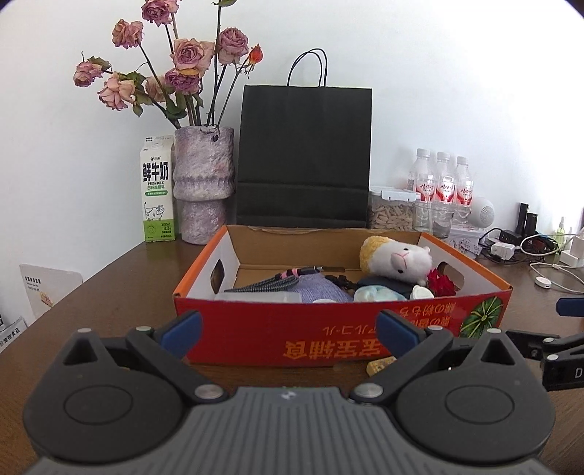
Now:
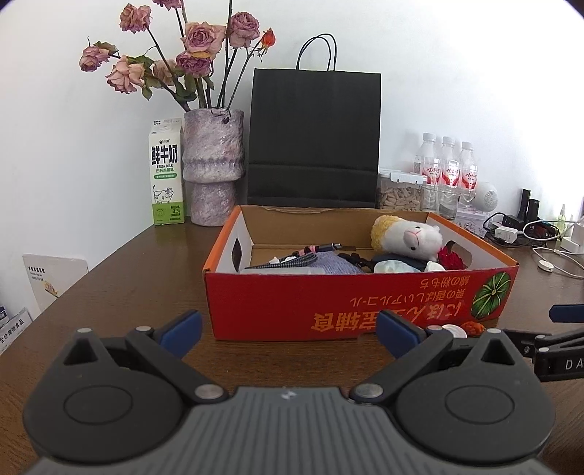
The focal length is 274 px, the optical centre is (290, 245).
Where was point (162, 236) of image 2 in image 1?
[153, 253]
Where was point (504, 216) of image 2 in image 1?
[501, 232]
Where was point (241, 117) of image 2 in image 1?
[231, 135]
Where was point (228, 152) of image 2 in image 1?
[217, 170]
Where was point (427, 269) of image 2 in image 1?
[412, 295]
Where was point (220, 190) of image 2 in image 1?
[210, 208]
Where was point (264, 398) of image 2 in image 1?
on the gripper
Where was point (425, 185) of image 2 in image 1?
[418, 202]
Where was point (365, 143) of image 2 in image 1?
[356, 160]
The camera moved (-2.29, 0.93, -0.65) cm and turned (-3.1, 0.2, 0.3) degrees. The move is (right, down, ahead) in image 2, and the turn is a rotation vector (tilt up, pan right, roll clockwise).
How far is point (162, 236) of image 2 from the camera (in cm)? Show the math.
Match in image 1: (153, 253)
Lens distortion: too large to triangulate
Estimated depth ≈ 48.9 cm
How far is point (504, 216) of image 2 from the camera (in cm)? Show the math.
Match in image 1: (501, 232)
Lens distortion: too large to triangulate
Estimated depth ≈ 61.7 cm
